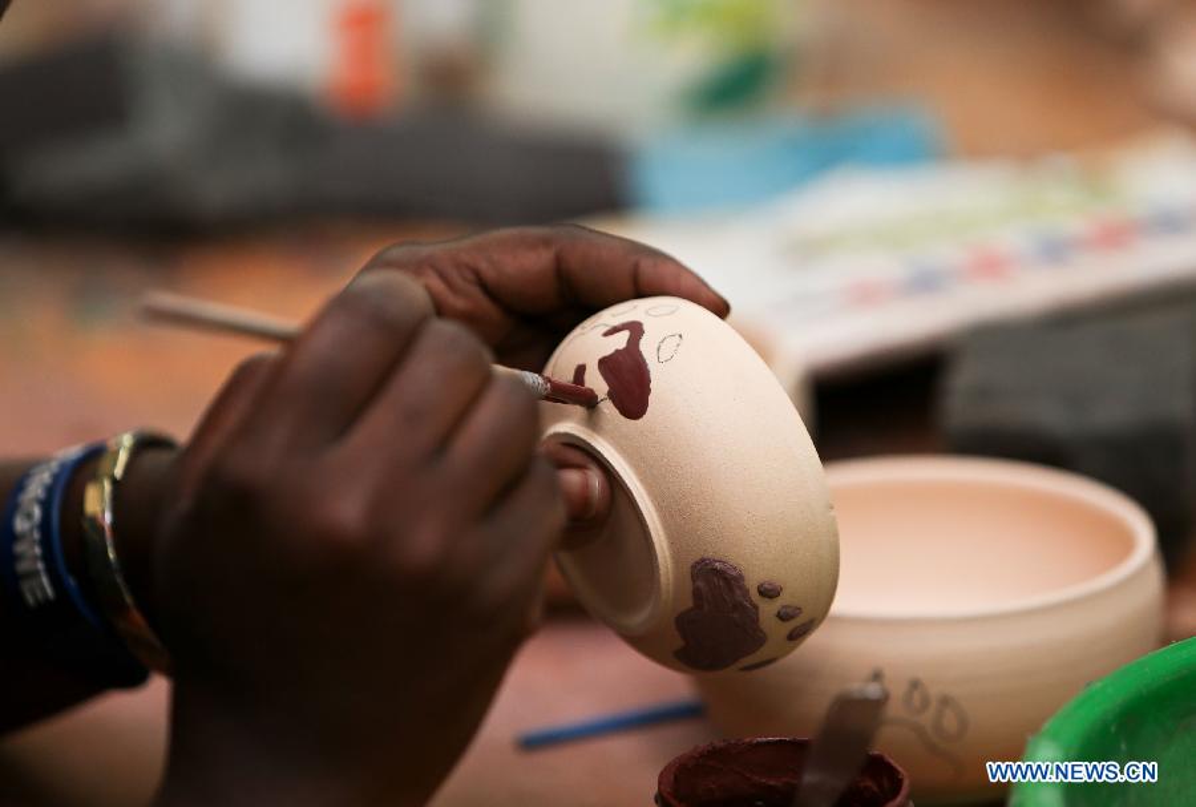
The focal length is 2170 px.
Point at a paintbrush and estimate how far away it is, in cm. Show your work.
Pixel: (289, 331)
Opposite edges: (141, 299), (596, 399)
Span in pixels = sqrt((596 - 141)^2 + (399 - 299)^2) = 466 px
Physical span: about 15.0 cm
Depth = focal length * physical span / span in pixels = 2170 * 15.0 / 466 = 69.8 cm
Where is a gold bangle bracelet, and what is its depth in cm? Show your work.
Pixel: (108, 553)
Opposite edges: (110, 442), (145, 665)
Span in pixels = sqrt((145 - 110)^2 + (665 - 442)^2) = 226 px
Physical span: about 7.1 cm
Depth = focal length * physical span / span in pixels = 2170 * 7.1 / 226 = 68.2 cm
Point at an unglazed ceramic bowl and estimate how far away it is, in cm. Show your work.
Pixel: (695, 491)
Opposite edges: (634, 302), (751, 669)
Span in pixels = sqrt((751 - 634)^2 + (669 - 302)^2) = 385 px
Physical span: about 11.2 cm
Depth = focal length * physical span / span in pixels = 2170 * 11.2 / 385 = 63.1 cm
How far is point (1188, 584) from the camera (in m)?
0.83
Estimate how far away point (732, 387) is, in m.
0.63
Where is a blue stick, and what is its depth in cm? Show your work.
Pixel: (611, 723)
Opposite edges: (517, 742), (704, 706)
Span in pixels = sqrt((704 - 517)^2 + (742 - 706)^2) = 190 px
Physical span: about 6.7 cm
Depth = focal length * physical span / span in pixels = 2170 * 6.7 / 190 = 76.5 cm
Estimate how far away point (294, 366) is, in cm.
55.0
